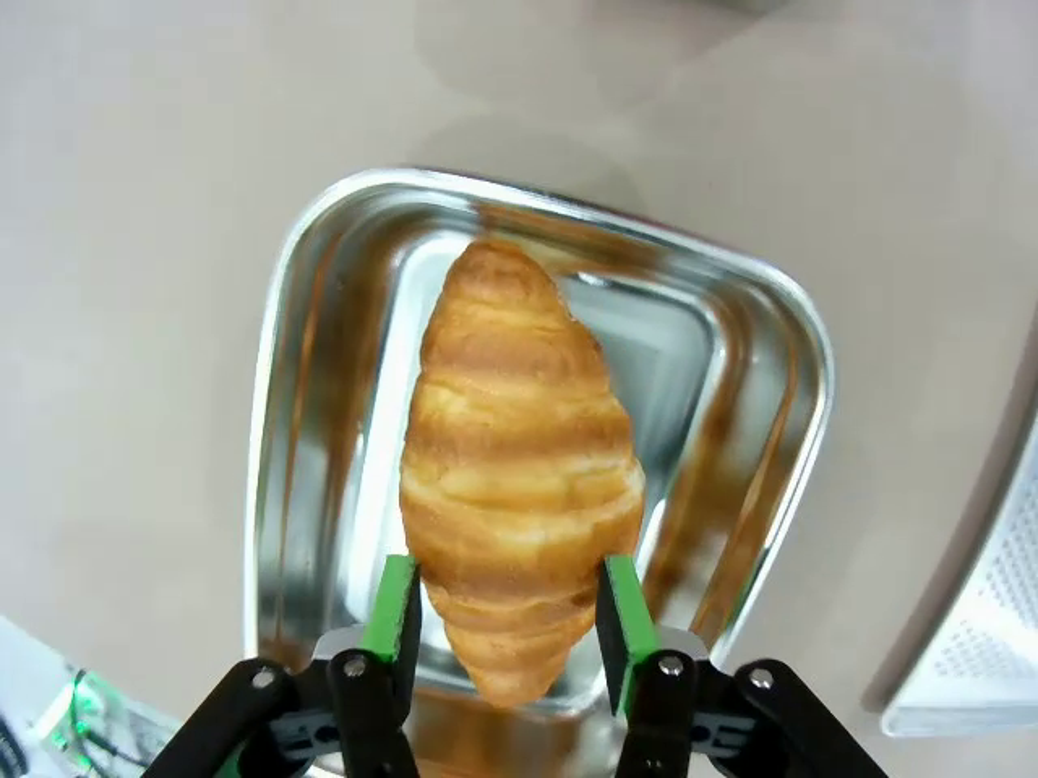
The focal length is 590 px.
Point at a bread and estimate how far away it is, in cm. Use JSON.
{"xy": [521, 470], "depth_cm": 12.9}
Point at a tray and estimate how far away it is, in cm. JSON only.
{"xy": [716, 344], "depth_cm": 16.5}
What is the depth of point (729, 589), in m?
0.137
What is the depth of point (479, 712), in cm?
20.2
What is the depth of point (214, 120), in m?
0.159
